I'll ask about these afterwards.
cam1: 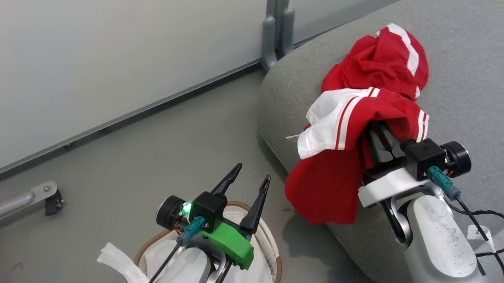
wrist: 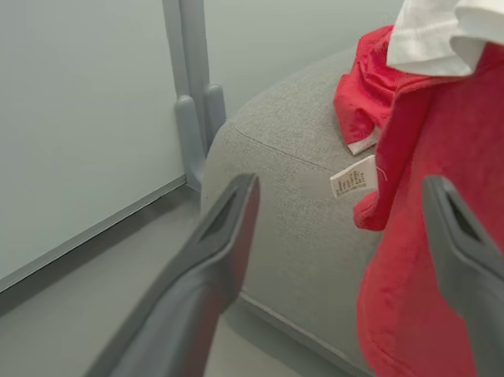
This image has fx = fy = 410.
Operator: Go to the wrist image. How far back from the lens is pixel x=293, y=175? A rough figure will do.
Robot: The depth of pixel x=293, y=175 is 410 millimetres.
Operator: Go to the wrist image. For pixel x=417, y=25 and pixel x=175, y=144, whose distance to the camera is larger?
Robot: Depth comparison of pixel x=417, y=25 and pixel x=175, y=144: the farther is pixel x=175, y=144.
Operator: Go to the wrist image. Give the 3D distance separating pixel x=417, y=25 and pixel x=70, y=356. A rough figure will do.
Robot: The distance from pixel x=417, y=25 to pixel x=70, y=356 is 629 millimetres.
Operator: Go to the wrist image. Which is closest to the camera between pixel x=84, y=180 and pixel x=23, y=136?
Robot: Between pixel x=23, y=136 and pixel x=84, y=180, the nearer to the camera turns out to be pixel x=23, y=136.
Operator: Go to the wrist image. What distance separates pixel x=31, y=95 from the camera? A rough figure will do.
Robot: Pixel x=31, y=95 is at a depth of 565 millimetres.
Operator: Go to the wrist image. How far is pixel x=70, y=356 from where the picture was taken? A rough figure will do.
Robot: Pixel x=70, y=356 is at a depth of 616 millimetres.
